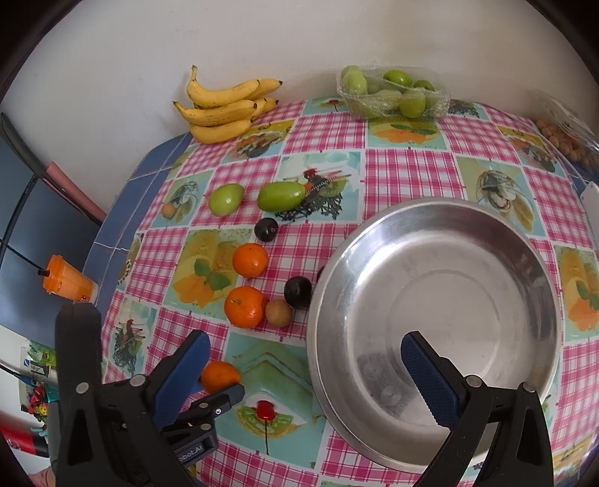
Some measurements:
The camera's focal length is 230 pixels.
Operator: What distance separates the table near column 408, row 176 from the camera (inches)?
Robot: 9.5 inches.
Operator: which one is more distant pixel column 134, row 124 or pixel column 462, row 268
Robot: Pixel column 134, row 124.
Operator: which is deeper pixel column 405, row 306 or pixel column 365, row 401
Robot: Pixel column 405, row 306.
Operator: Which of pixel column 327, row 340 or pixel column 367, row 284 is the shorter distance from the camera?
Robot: Pixel column 327, row 340.
